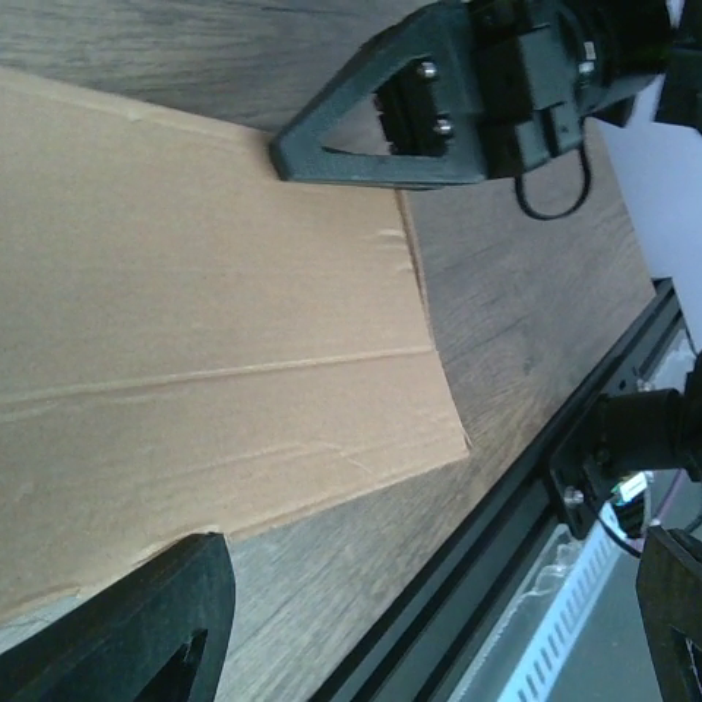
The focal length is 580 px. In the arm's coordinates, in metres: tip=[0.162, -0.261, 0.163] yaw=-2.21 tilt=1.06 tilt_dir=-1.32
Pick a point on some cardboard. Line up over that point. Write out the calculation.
Cardboard: at (198, 351)
Where the gripper would land: (177, 556)
Gap right in the image ≈ 0.000 m
Gap up in the image ≈ 0.060 m
Image right, in the arm's axes = (cos(yaw), sin(yaw)) = (cos(-2.21), sin(-2.21)) = (-0.597, -0.803)
Image up, in the arm's axes = (-sin(yaw), cos(yaw)) = (0.803, -0.597)
Move = gap right × image right + gap up × image up = 0.000 × (-0.597, -0.803) + 0.060 × (0.803, -0.597) = (0.048, -0.036) m
Goal = tip + move = (0.162, -0.261) + (0.048, -0.036) = (0.210, -0.297) m
Distance to move = √(0.048² + (-0.036)²) = 0.060 m
Lined up before moving (within 0.02 m)? 0.060 ≥ 0.02, so no
